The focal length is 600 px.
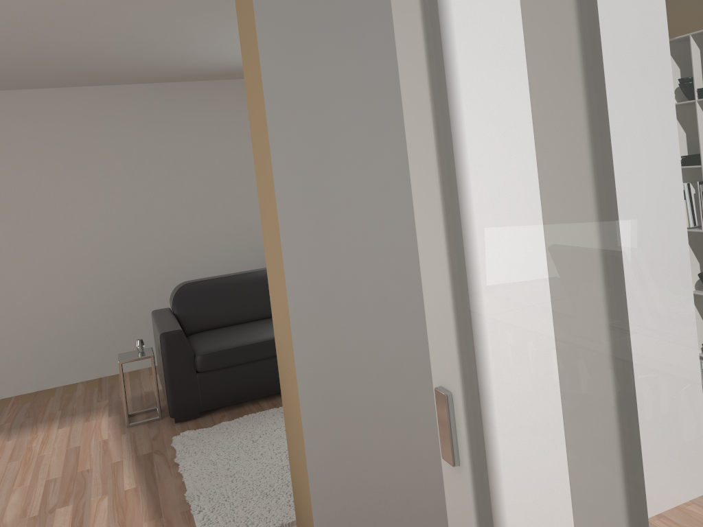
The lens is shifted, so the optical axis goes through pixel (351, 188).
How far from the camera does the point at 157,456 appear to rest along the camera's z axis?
370 centimetres

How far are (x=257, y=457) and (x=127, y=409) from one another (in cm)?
127

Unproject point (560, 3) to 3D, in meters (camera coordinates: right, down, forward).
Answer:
(0.30, -0.26, 0.86)

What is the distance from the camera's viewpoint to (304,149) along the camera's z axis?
2.02 meters

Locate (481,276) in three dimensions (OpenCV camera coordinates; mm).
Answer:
(244, 166, 1135)

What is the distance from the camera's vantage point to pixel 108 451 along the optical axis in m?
3.85

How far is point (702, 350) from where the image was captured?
2.35 feet

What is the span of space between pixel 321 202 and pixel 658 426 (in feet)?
4.51

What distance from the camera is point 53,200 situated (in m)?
5.34

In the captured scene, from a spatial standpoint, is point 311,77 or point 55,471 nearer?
point 311,77

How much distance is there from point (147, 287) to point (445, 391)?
486cm

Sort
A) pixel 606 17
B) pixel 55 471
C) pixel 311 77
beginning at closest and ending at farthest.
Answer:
pixel 606 17 < pixel 311 77 < pixel 55 471

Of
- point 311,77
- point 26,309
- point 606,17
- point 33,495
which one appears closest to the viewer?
point 606,17

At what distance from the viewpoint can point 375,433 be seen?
6.89ft

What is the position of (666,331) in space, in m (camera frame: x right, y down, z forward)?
(0.40, 0.18, 0.76)

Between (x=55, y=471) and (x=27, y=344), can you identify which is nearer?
(x=55, y=471)

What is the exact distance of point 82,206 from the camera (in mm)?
5417

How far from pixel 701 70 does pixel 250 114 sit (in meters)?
1.69

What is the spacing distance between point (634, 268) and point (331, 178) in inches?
52.8

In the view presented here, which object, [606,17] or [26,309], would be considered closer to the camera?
[606,17]

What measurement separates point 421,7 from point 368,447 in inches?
60.8

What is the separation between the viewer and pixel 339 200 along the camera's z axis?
81.2 inches

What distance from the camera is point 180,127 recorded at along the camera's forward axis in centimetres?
575
